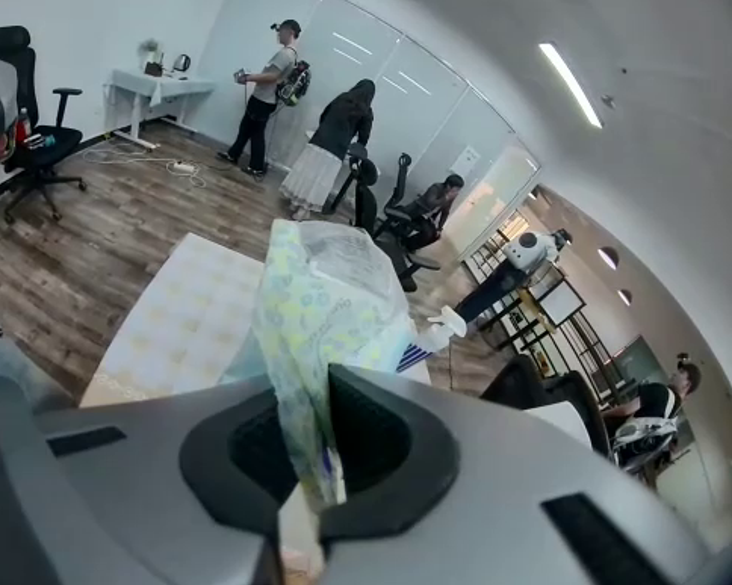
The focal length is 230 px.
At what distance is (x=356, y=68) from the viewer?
1995 mm

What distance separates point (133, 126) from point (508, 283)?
437.4 centimetres

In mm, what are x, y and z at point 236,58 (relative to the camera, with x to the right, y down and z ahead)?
(-1472, -2785, 1592)

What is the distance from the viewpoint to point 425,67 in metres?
2.051

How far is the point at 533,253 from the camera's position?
2165 mm

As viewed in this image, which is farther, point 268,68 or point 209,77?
point 209,77

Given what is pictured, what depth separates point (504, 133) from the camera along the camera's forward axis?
2.751 meters

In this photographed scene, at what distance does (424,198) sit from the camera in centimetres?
278.6

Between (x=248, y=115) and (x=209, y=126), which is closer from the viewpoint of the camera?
(x=248, y=115)

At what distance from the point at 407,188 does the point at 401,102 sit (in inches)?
48.86

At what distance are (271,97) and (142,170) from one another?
1.457 meters

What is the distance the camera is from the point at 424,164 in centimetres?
300.4

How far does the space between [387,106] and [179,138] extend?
8.948ft

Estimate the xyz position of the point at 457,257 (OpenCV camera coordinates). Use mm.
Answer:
(1836, -656, 4459)

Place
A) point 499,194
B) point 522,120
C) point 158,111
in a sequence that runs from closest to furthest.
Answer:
point 158,111, point 522,120, point 499,194

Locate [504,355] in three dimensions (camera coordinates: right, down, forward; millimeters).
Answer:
(1951, 927, 3070)

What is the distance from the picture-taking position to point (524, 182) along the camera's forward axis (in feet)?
11.220

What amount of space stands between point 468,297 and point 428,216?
117.5 cm

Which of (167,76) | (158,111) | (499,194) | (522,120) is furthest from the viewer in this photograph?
(499,194)

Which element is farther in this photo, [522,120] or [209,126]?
[522,120]

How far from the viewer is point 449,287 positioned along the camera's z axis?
3.399 m

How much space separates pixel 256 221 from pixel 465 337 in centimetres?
263.3

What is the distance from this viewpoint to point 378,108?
237.5 cm
